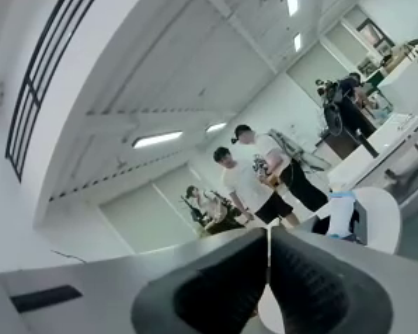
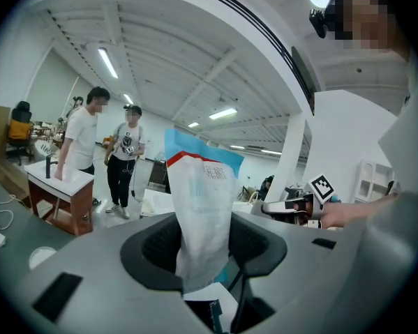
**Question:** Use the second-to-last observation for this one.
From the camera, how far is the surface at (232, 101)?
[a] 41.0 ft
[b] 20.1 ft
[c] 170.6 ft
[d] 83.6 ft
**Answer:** [b]

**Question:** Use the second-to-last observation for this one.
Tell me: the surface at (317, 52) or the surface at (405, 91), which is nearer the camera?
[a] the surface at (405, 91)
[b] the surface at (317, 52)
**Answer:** [a]

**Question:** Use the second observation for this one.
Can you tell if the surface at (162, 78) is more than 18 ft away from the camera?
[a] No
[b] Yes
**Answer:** [a]

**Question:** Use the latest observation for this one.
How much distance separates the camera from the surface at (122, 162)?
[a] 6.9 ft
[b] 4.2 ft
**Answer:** [b]

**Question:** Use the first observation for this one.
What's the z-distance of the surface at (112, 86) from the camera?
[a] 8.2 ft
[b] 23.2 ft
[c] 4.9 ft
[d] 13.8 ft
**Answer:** [a]

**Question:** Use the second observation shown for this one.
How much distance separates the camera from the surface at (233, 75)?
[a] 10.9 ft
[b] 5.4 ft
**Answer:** [b]

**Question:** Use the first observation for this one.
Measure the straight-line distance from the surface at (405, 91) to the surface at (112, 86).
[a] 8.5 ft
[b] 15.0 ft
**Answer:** [b]

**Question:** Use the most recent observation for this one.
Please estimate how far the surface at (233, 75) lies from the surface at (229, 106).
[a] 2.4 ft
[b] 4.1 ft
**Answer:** [b]

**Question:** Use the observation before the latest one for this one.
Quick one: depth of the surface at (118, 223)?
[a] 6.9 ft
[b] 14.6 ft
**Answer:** [b]

